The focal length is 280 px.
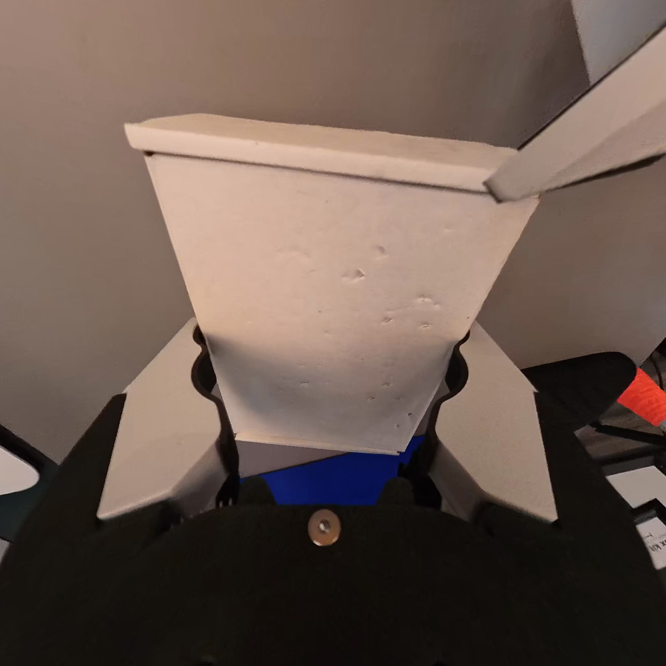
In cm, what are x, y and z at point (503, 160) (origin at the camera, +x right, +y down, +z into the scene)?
(4.7, -4.7, 7.7)

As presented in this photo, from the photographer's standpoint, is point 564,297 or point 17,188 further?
point 564,297

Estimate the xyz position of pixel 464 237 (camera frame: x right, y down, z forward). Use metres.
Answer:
(0.038, -0.028, 0.081)

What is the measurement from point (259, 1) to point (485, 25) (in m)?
0.091

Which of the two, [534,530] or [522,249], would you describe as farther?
[522,249]

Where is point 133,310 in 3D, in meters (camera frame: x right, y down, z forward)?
(-0.115, -0.013, 0.162)

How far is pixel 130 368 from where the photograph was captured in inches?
7.30

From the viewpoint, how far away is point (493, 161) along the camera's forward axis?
0.247ft

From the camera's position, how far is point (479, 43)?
0.388ft

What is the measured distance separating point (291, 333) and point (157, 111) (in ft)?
0.343

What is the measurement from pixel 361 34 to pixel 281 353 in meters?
0.131

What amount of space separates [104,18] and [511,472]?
185 millimetres

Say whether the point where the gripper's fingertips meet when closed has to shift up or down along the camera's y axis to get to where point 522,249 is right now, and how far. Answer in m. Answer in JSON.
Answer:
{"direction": "up", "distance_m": 0.042}

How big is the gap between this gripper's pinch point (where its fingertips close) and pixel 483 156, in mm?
92

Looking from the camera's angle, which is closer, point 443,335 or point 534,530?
point 534,530

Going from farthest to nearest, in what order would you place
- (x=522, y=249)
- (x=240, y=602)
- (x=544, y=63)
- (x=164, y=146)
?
(x=522, y=249) → (x=544, y=63) → (x=164, y=146) → (x=240, y=602)

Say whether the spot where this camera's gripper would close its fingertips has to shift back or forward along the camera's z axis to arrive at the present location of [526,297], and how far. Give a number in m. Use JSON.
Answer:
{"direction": "forward", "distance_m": 0.061}

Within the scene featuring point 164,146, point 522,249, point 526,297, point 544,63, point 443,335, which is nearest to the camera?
point 164,146

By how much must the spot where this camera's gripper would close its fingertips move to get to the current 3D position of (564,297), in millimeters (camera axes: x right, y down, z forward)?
(184, -14, 69)

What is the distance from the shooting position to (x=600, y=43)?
0.094 m

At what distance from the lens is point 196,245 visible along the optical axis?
0.089 metres

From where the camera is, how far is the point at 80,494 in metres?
0.059

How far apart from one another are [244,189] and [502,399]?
9.3cm

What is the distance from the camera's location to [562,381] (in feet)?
0.882

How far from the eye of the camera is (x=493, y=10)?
0.113 m

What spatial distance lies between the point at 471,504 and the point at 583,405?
34.6 cm

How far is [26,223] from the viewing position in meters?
0.126
